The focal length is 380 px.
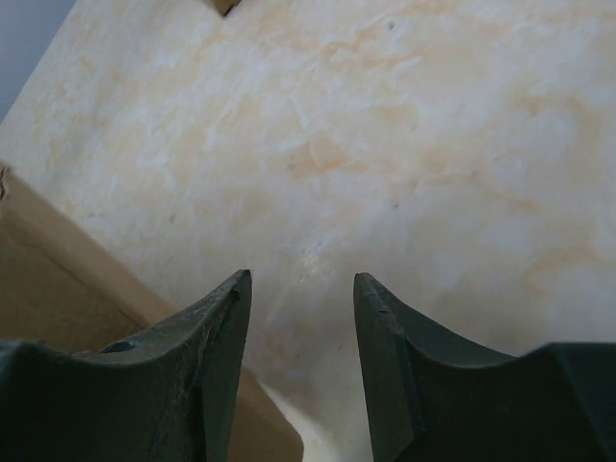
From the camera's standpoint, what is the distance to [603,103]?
0.185 metres

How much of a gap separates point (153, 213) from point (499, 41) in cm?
29.7

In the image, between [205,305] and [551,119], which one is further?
[551,119]

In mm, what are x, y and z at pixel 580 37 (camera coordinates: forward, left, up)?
(198, -144, 104)

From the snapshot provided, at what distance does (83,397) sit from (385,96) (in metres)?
0.246

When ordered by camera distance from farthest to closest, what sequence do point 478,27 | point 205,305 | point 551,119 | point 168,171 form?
1. point 168,171
2. point 478,27
3. point 551,119
4. point 205,305

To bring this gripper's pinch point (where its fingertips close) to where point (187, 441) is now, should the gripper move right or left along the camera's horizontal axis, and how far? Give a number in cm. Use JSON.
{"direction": "left", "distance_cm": 2.0}

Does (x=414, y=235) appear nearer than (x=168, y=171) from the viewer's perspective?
Yes

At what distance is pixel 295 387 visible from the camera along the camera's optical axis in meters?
0.229

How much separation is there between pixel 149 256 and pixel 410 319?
0.286 m

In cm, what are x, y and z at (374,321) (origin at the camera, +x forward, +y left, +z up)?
(10.5, -1.9, -2.4)

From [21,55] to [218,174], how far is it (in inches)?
21.90

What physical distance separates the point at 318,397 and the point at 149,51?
0.405 m

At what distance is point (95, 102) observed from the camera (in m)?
0.455

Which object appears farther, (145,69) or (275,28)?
(145,69)

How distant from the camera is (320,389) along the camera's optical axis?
8.72 inches

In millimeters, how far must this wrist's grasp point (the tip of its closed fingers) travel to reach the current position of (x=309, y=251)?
100

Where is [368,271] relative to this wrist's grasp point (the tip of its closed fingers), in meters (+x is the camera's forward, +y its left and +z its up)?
(0.076, -0.039, -0.002)

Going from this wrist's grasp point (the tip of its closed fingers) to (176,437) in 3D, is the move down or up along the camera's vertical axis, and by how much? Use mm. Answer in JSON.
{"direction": "down", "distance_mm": 18}

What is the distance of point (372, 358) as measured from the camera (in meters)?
0.108

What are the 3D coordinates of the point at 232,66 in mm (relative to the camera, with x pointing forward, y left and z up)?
(339, 68, 151)

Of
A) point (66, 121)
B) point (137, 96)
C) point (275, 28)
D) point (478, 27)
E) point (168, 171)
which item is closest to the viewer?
point (478, 27)

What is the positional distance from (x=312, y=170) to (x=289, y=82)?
0.084 m

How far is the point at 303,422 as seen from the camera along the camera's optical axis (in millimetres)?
221

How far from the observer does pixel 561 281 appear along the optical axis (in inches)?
6.89

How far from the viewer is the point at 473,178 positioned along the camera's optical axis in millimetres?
207

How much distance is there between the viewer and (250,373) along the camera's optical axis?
245 millimetres
